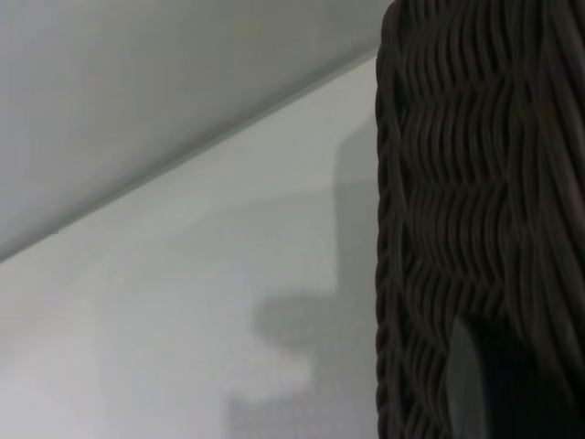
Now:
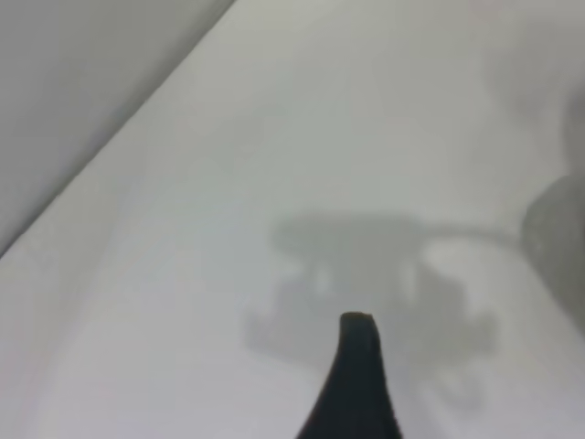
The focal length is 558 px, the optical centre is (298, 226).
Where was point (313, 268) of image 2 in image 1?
out of view
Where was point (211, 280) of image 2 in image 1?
[117, 423]
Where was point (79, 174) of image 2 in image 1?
[20, 244]
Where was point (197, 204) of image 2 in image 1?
[136, 324]
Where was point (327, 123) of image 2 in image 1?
[313, 281]
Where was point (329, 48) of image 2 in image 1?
[341, 200]
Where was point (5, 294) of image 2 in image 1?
out of view
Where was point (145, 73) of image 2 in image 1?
[134, 161]
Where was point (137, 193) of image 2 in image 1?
[74, 288]
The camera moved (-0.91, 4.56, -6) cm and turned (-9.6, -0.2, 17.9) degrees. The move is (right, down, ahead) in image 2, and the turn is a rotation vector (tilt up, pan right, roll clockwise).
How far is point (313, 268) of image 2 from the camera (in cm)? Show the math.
Match in image 1: out of view, so can't triangulate
Estimated depth ≈ 38.8 cm
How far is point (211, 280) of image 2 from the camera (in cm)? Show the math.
Match in image 1: (117, 423)
Lens distortion: small
Corrected for the turn = (117, 423) rotated by (9.6, 0.2, -17.9) degrees = (180, 367)
Disparity in y = 367 - 280 = 87 px
Pixels from centre = 367 - 226 = 141 px
Depth = (focal length * move down - pixels from centre * move ahead) / disparity = (558 * 4.56 - 141 * (-6)) / 87 = (2544.48 - (-846)) / 87 = 3390.48 / 87 = 39.0 cm
